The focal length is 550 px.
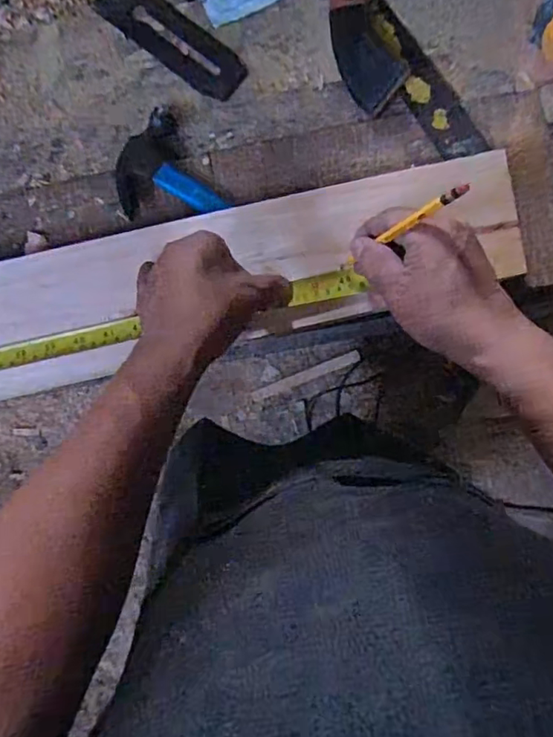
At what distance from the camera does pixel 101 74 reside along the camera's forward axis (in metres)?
0.54

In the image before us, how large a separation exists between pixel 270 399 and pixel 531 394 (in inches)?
37.17

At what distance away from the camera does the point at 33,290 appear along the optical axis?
47.0 cm

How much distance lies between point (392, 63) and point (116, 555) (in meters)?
0.48

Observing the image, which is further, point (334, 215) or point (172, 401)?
point (334, 215)

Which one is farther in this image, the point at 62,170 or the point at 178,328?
the point at 62,170

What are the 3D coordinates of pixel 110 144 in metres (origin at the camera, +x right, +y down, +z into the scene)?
(-0.163, -0.220, 0.535)

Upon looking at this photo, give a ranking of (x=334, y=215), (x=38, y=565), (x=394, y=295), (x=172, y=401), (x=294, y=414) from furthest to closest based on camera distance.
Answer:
(x=294, y=414), (x=334, y=215), (x=394, y=295), (x=172, y=401), (x=38, y=565)

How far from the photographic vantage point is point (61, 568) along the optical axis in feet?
0.95

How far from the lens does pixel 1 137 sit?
0.55 metres

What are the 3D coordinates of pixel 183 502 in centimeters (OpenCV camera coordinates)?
(-13.1, 18.9, 77.9)

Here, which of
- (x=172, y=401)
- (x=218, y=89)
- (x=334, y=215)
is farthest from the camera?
(x=218, y=89)

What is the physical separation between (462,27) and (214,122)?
255 millimetres

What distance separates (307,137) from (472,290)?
0.25 m

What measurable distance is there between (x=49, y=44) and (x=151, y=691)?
0.58m

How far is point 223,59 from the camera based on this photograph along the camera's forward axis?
53.1 cm

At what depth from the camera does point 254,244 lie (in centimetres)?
46.4

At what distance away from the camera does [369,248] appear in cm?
40.9

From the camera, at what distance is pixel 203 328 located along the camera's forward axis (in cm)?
35.5

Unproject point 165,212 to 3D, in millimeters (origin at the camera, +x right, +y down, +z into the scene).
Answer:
(-107, -151, 527)

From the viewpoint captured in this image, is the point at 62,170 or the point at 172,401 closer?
the point at 172,401

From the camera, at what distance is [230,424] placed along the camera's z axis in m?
1.28

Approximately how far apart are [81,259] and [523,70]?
441mm
